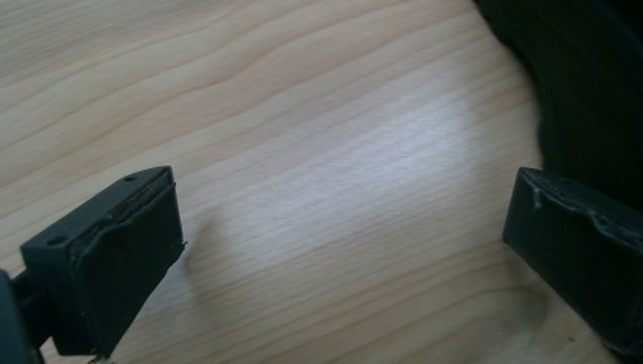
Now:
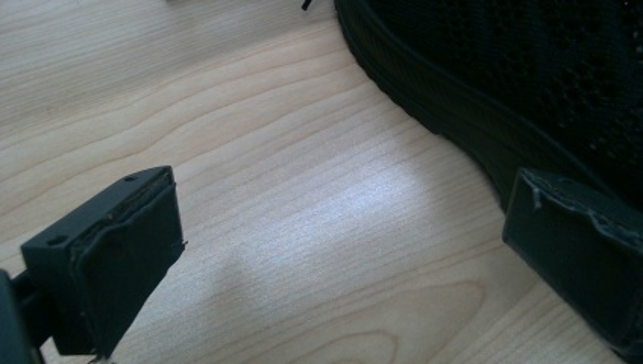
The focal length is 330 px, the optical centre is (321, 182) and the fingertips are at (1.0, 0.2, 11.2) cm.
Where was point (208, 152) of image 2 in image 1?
[305, 81]
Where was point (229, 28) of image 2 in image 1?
out of view
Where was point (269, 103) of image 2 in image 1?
[371, 27]
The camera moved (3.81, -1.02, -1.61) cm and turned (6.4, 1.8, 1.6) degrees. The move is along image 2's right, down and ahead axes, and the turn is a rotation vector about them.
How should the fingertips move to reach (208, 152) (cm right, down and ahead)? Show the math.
Same point in image 1: (305, 81)
Lens distortion: small
Without the rotation = (305, 81) rotated by (-6.4, -1.8, -1.6) degrees = (293, 121)
Parallax in x = 293 - 208 = 85 px
Pixels from centre = 293 - 321 = -28 px
Depth = (focal length * move right - pixels from centre * move ahead) / parallax = (330 * 3.81 - (-28) * (-1.61)) / 85 = (1257.3 - 45.08) / 85 = 1212.22 / 85 = 14.3 cm
Right of the camera = (x - centre x) * depth / focal length = (208 - 321) * 14.3 / 330 = -4.9 cm
Down from the camera = (y - centre y) * depth / focal length = (152 - 182) * 14.3 / 330 = -1.3 cm
Offset = (right, down, depth) - fingertips = (-4.9, -1.3, 14.3) - (1.0, 0.2, 11.2) = (-5.9, -1.5, 3.1) cm
Between the fingers? no
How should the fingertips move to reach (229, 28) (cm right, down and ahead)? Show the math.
Same point in image 1: out of view, so can't triangulate
Estimated depth ~ 17.4 cm
Right of the camera = (x - centre x) * depth / focal length = (229 - 321) * 17.4 / 330 = -4.9 cm
Down from the camera = (y - centre y) * depth / focal length = (28 - 182) * 17.4 / 330 = -8.1 cm
Offset = (right, down, depth) - fingertips = (-4.9, -8.1, 17.4) - (1.0, 0.2, 11.2) = (-5.9, -8.3, 6.2) cm
Between the fingers? no
